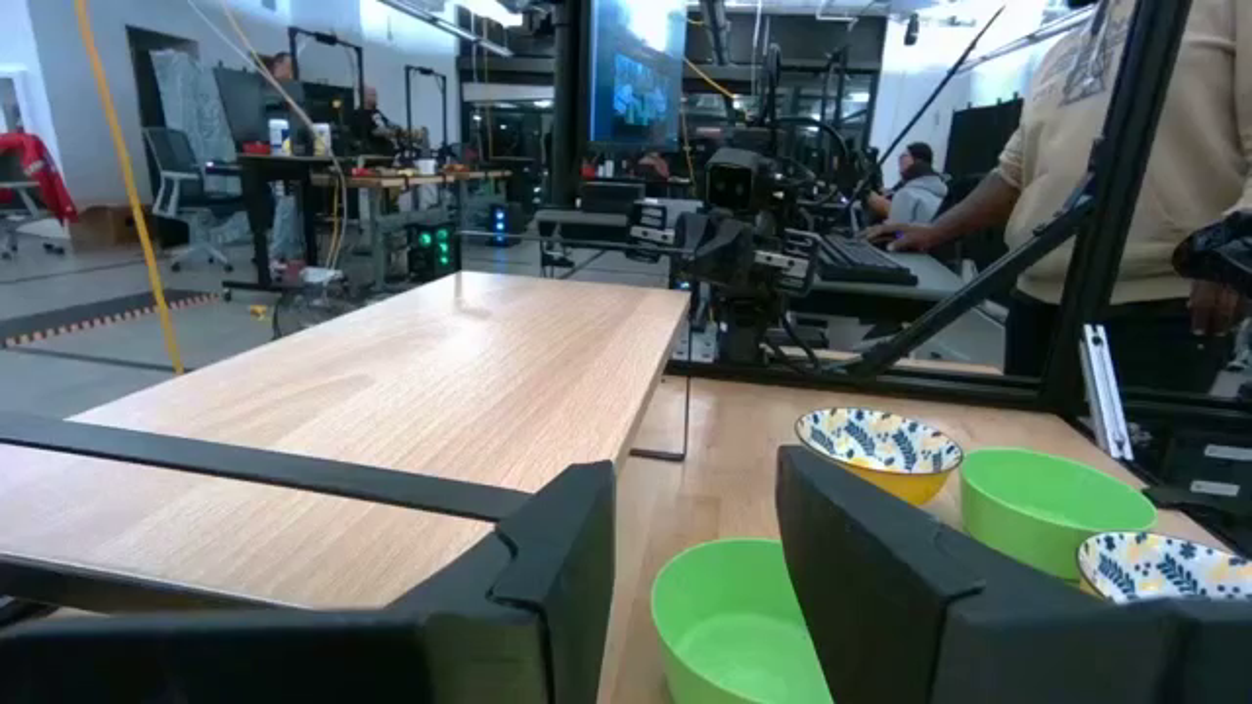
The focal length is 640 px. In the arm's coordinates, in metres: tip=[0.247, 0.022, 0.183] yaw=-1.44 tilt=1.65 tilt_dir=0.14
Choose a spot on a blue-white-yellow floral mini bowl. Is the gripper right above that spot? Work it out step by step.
Blue-white-yellow floral mini bowl: at (1137, 566)
Going straight down, the gripper lands at: (668, 692)
Gap right in the picture ≈ 0.298 m
Gap up in the picture ≈ 0.225 m
Picture right, in the arm's axes = (cos(yaw), sin(yaw)) = (cos(-1.44), sin(-1.44)) = (0.130, -0.991)
Picture up, in the arm's axes = (-sin(yaw), cos(yaw)) = (0.991, 0.130)
Move = gap right * picture right + gap up * picture up = 0.298 * (0.130, -0.991) + 0.225 * (0.991, 0.130) = (0.262, -0.266) m
Target = tip + move = (0.247, 0.022) + (0.262, -0.266) = (0.509, -0.244) m
Length of the move = sqrt(0.262^2 + (-0.266)^2) = 0.373 m
Lined up (within 0.02 m)? 0.373 >= 0.02, so no
